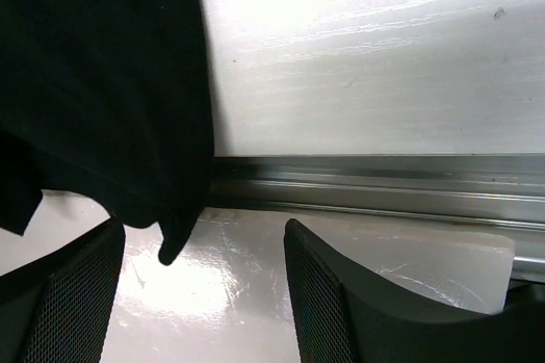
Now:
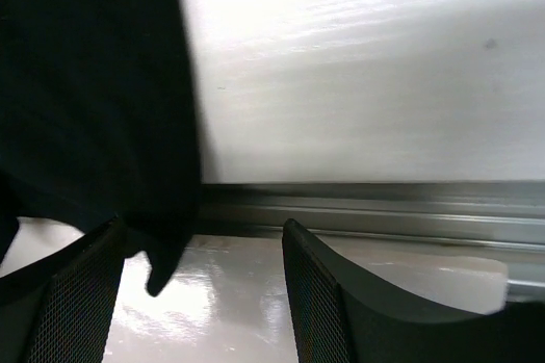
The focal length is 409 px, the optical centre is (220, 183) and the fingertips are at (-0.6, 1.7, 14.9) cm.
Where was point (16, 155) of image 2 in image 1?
[38, 126]
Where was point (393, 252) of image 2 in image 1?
[401, 227]
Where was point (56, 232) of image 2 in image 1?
[75, 205]
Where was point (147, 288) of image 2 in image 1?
[159, 258]
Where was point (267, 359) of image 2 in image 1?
[278, 335]
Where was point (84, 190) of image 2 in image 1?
[101, 161]
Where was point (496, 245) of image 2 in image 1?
[504, 222]
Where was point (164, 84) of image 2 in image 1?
[179, 58]
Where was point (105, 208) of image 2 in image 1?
[120, 179]
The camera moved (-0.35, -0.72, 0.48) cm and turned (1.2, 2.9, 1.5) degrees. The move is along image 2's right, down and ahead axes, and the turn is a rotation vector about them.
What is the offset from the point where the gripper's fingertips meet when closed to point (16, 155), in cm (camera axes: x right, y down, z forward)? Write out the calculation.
Match in image 1: (38, 126)
Lens distortion: small
With the camera's turn undone = (38, 126) rotated by (-1.2, -2.9, -1.5) degrees = (12, 139)
Disparity in y = 139 - 155 = -16 px
Pixels from centre = 139 - 183 = -44 px
Depth = (focal length * move down - pixels from centre * move ahead) / disparity = (409 * (-0.72) - (-44) * 0.48) / (-16) = (-294.48 - (-21.12)) / (-16) = -273.36 / (-16) = 17.1 cm
Right of the camera = (x - centre x) * depth / focal length = (16 - 220) * 17.1 / 409 = -8.5 cm
Down from the camera = (y - centre y) * depth / focal length = (155 - 183) * 17.1 / 409 = -1.2 cm
Offset = (right, down, depth) - fingertips = (-8.5, -1.2, 17.1) - (-0.6, 1.7, 14.9) = (-7.9, -2.9, 2.2) cm
Between the fingers? no
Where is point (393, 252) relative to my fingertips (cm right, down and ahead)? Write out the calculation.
Match in image 1: (401, 227)
Lens distortion: small
With the camera's turn undone = (401, 227) rotated by (-1.2, -2.9, -1.5) degrees = (378, 230)
Disparity in y = 230 - 252 = -22 px
Pixels from centre = 230 - 183 = 47 px
Depth = (focal length * move down - pixels from centre * move ahead) / disparity = (409 * (-0.72) - 47 * 0.48) / (-22) = (-294.48 - 22.56) / (-22) = -317.04 / (-22) = 14.4 cm
Right of the camera = (x - centre x) * depth / focal length = (393 - 220) * 14.4 / 409 = 6.1 cm
Down from the camera = (y - centre y) * depth / focal length = (252 - 183) * 14.4 / 409 = 2.4 cm
Offset = (right, down, depth) - fingertips = (6.1, 2.4, 14.4) - (-0.6, 1.7, 14.9) = (6.7, 0.7, -0.5) cm
Between the fingers? no
